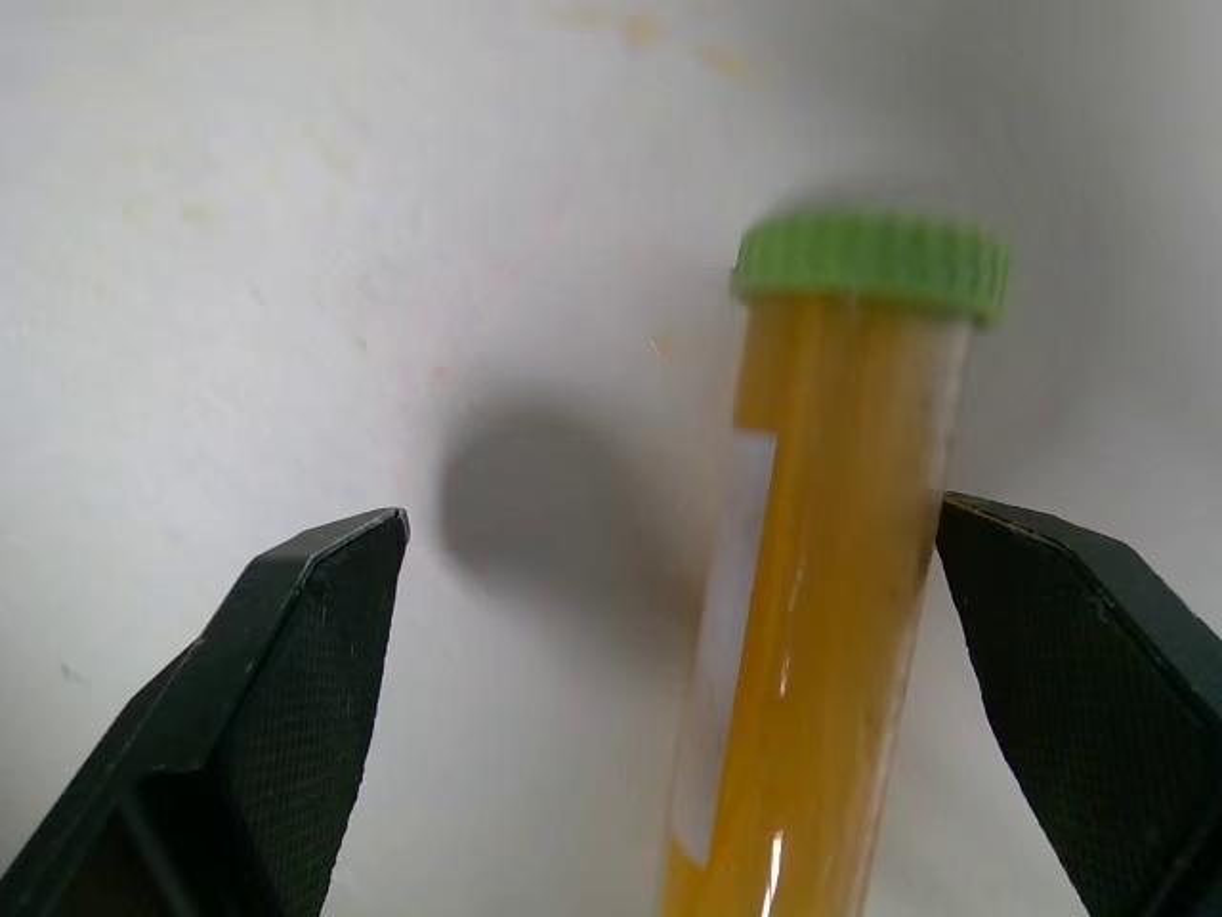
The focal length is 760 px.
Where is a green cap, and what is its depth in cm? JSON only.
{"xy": [940, 266], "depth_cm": 8.4}
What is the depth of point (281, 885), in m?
0.06
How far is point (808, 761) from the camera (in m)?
0.09
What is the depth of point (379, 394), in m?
0.12
